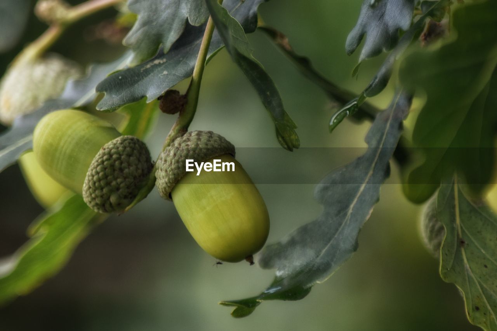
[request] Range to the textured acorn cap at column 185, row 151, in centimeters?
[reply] 16.7 centimeters.
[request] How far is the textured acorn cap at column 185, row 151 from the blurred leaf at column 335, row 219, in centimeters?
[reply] 3.4 centimeters.
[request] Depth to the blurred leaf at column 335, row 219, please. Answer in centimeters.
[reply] 17.3 centimeters.
